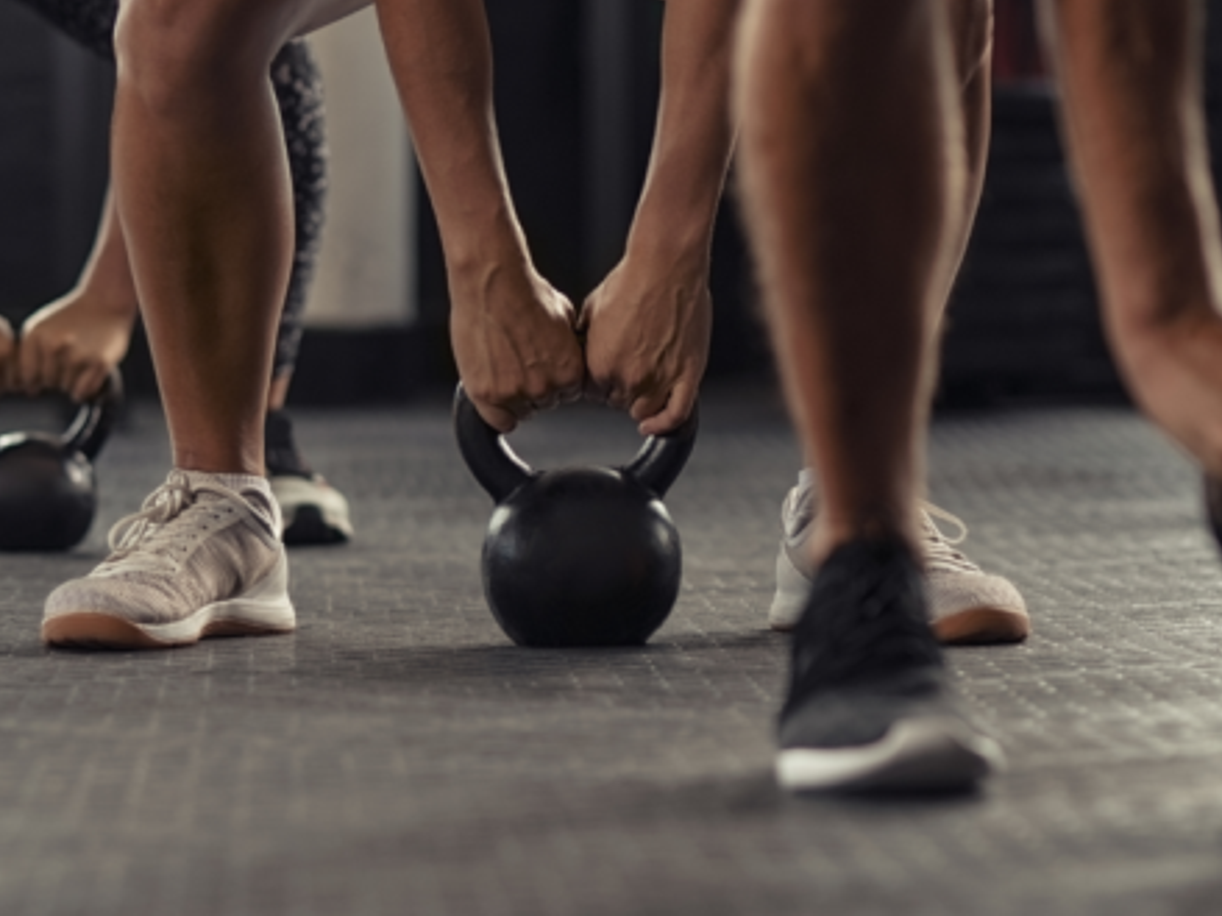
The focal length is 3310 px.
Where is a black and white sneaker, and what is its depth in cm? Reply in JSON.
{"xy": [875, 689], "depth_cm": 251.5}
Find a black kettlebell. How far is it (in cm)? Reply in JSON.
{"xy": [577, 538], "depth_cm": 315.2}
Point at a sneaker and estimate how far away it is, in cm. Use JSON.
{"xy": [939, 574], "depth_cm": 321.3}
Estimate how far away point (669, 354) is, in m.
3.135
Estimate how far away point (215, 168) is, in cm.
327.3
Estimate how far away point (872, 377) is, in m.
2.565
